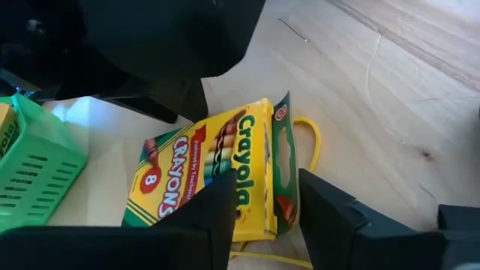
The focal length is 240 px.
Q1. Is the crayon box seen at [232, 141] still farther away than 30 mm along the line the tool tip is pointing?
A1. No

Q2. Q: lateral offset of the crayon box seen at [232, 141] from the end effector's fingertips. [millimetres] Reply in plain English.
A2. Relative to the jaws, the side-to-side position of the crayon box seen at [232, 141] is 15 mm to the left.

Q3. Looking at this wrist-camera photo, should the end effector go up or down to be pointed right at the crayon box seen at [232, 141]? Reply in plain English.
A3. In the gripper's camera frame, the direction toward the crayon box seen at [232, 141] is up.

